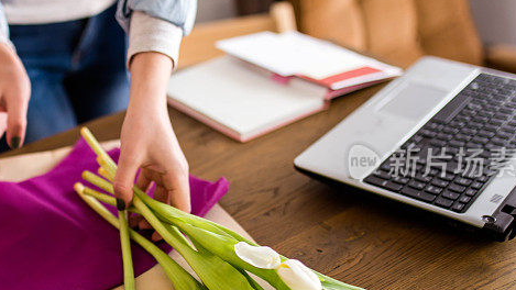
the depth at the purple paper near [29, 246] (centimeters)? 112
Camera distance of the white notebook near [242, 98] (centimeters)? 143
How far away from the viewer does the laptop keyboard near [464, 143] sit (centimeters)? 120
